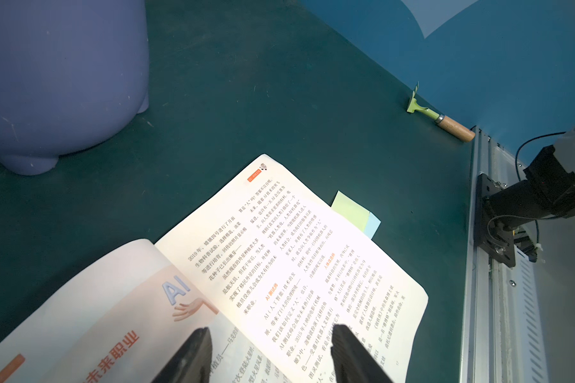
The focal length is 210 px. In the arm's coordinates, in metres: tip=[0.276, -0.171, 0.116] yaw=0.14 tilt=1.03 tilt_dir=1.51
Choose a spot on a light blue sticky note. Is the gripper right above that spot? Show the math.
Light blue sticky note: pixel (373, 224)
Where the gripper would land: (239, 326)
Error right in the picture ≈ 0.168 m
Error up in the picture ≈ 0.109 m
Picture right, in the arm's axes = (cos(yaw), sin(yaw)) = (cos(0.14), sin(0.14)) = (0.990, 0.140)
Picture up, in the arm's axes = (-sin(yaw), cos(yaw)) = (-0.140, 0.990)
Move = error right · picture right + error up · picture up = 0.168 · (0.990, 0.140) + 0.109 · (-0.140, 0.990) = (0.151, 0.131) m
Goal = tip + move = (0.276, -0.171) + (0.151, 0.131) = (0.427, -0.040) m
Length of the move = √(0.151² + 0.131²) = 0.200 m
Lined up (within 0.02 m)? 0.200 ≥ 0.02, so no
